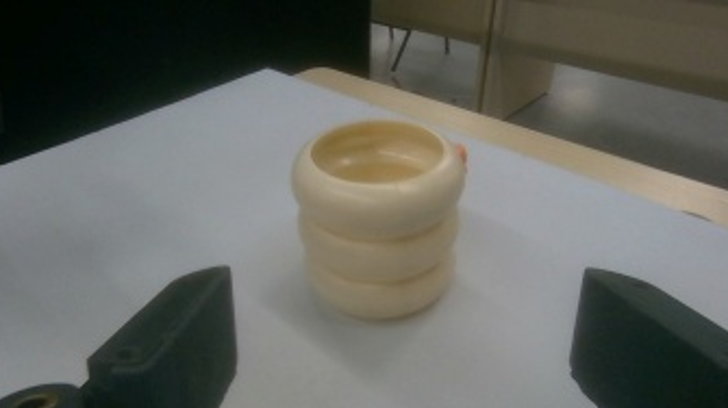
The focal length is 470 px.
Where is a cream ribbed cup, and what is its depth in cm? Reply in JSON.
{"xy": [379, 170], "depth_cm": 31.8}
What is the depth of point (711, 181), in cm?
171.3
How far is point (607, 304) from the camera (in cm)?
8.7
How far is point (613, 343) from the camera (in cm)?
8.5
